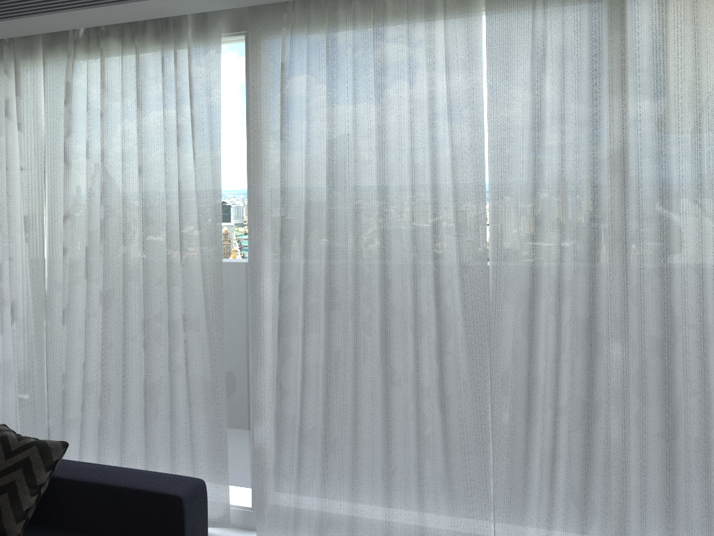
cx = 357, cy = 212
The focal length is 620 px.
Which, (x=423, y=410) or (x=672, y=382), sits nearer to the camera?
(x=672, y=382)

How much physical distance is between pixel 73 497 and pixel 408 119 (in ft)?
6.91

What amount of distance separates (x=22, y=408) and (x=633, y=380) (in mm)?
3135

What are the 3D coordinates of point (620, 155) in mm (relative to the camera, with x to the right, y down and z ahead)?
(1040, -228, 2433)

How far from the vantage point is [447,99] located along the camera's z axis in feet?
8.59

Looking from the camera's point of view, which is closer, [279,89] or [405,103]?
[405,103]

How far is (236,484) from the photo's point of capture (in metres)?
3.15

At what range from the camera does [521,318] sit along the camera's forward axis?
8.44ft

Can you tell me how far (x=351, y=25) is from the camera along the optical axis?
9.20ft

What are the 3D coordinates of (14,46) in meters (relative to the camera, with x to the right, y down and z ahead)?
(-1.89, -0.92, 3.40)

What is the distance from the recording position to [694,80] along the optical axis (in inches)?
92.3

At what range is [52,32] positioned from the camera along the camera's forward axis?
11.1 feet

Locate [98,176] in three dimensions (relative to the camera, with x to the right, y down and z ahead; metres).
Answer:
(-1.39, -0.19, 3.32)

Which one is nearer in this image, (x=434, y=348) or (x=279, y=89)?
(x=434, y=348)

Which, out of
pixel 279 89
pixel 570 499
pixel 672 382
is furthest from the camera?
pixel 279 89

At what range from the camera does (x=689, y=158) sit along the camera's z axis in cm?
238

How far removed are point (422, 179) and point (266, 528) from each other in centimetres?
181

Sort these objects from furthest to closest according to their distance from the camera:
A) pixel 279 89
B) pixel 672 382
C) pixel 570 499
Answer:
1. pixel 279 89
2. pixel 570 499
3. pixel 672 382

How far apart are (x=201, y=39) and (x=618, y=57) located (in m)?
1.95

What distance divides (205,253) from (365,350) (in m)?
0.94

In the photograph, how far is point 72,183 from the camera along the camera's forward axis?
129 inches

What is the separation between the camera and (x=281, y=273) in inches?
111

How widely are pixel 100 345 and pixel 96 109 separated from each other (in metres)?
1.25
